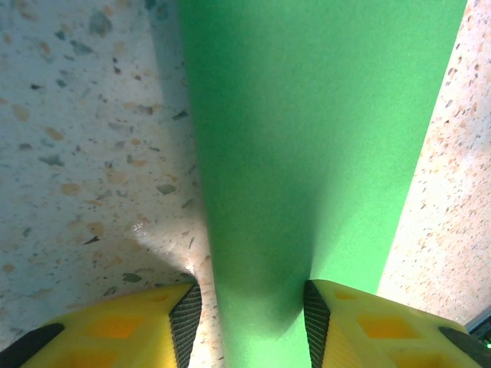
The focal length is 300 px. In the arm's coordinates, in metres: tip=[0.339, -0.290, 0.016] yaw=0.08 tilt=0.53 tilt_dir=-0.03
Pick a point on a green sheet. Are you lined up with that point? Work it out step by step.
Green sheet: pixel (314, 92)
Spot straight below the gripper: (243, 284)
Gap right in the picture ≈ 0.022 m
Gap up in the picture ≈ 0.058 m
Picture right, in the arm's axes = (cos(yaw), sin(yaw)) = (cos(0.08), sin(0.08)) = (0.997, 0.080)
Picture up, in the arm's axes = (-sin(yaw), cos(yaw)) = (-0.080, 0.997)
Move = gap right · picture right + gap up · picture up = 0.022 · (0.997, 0.080) + 0.058 · (-0.080, 0.997) = (0.017, 0.060) m
Target = tip + move = (0.339, -0.290) + (0.017, 0.060) = (0.356, -0.230) m
Distance to move = √(0.017² + 0.060²) = 0.062 m
Lined up (within 0.02 m)? 0.062 ≥ 0.02, so no
